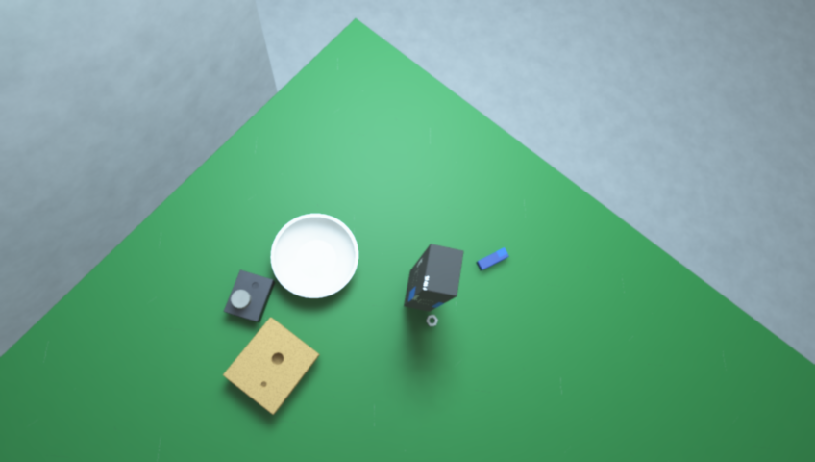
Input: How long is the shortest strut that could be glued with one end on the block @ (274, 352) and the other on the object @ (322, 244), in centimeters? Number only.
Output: 5
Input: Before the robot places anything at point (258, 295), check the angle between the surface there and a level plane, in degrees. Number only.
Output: 0
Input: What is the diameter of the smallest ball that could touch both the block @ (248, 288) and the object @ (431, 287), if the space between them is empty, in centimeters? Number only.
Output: 20
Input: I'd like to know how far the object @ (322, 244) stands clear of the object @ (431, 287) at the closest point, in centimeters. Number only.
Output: 9
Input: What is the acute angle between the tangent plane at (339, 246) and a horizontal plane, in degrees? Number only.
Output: 29
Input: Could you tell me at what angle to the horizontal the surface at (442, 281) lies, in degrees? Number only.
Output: 0
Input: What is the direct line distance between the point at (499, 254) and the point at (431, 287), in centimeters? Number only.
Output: 24
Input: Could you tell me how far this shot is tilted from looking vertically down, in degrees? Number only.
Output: 17
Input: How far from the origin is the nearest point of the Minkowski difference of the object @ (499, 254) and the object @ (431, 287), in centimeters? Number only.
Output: 7
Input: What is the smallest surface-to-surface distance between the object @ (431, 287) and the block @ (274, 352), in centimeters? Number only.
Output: 15
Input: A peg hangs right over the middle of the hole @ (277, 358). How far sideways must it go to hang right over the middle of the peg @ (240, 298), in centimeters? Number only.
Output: 10
